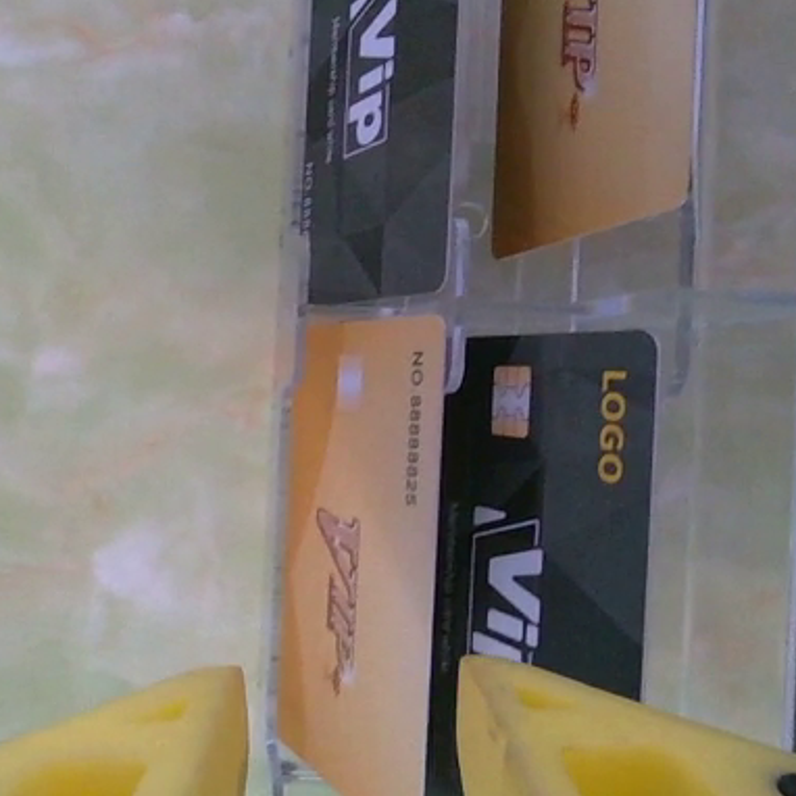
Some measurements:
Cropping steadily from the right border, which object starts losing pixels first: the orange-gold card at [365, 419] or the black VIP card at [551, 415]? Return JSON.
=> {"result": "the black VIP card"}
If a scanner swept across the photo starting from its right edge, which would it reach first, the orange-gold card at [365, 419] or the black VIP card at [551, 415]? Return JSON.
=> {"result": "the black VIP card"}
